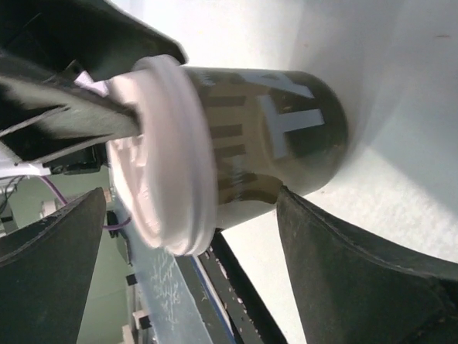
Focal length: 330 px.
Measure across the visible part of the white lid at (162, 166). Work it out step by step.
Physical size ≈ 8.2 cm
Edges: (145, 58), (176, 254)
Apparent size = √((176 - 145)² + (254 - 58)²) = 198 px
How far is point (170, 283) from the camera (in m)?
0.544
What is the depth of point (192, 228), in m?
0.123
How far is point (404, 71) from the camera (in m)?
0.135
